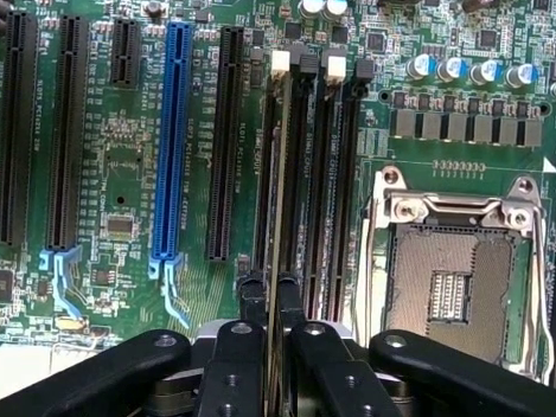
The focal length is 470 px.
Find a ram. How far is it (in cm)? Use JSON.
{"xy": [275, 169], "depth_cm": 18.5}
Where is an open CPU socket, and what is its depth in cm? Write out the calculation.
Pixel: (451, 287)
Endpoints: (358, 266), (545, 279)
Apparent size = sqrt((545 - 358)**2 + (279 - 266)**2) = 187 px
Physical size ~ 7.6 cm
Depth = focal length * physical size / apparent size = 470 * 7.6 / 187 = 19.1 cm
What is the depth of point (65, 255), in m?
0.174
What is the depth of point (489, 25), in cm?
18.9
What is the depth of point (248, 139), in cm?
18.7
